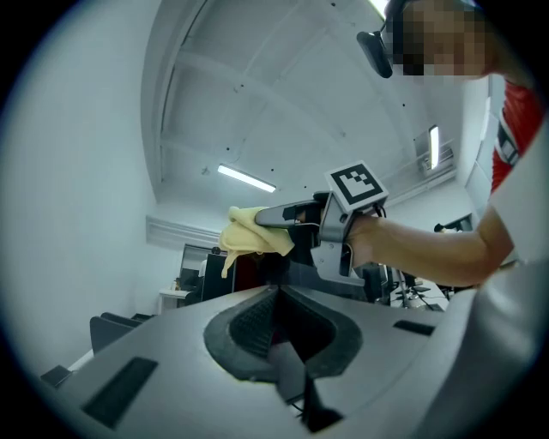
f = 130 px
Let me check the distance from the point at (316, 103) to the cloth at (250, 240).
252 cm
